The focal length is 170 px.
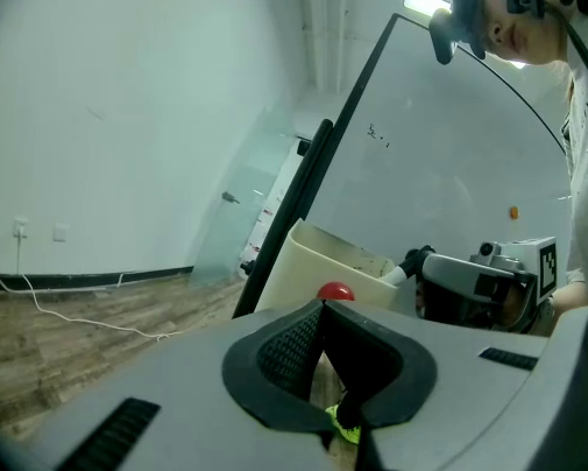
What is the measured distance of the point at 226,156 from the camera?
1763mm

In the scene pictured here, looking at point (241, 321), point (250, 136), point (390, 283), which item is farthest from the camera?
point (250, 136)

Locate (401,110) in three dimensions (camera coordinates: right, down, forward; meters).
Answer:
(0.199, -0.238, 0.245)

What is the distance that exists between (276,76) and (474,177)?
8.227ft

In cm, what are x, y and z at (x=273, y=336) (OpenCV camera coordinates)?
(-1.0, 4.3, 7.2)

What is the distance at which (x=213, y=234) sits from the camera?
208.3cm

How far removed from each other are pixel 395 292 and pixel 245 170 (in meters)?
2.254

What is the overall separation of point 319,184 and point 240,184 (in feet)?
6.819

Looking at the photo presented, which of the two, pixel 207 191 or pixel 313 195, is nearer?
pixel 313 195

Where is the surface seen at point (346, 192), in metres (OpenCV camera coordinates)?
(0.080, -0.065, 0.255)

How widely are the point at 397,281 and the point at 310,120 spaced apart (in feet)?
9.944

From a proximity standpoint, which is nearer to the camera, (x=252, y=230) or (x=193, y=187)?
(x=193, y=187)

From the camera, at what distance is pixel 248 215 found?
2544mm

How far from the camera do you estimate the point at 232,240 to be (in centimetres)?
243.0

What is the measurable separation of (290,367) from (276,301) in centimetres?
7.6

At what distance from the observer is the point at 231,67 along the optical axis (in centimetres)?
121.1

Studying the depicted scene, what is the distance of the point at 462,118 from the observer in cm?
23.2

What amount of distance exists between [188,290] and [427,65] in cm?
241.7

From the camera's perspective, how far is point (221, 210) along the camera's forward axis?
2043 mm

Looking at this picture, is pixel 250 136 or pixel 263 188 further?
pixel 263 188

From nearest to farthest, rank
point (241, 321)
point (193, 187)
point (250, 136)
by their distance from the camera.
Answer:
point (241, 321), point (193, 187), point (250, 136)

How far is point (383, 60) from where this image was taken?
247mm

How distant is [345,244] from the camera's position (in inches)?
7.97
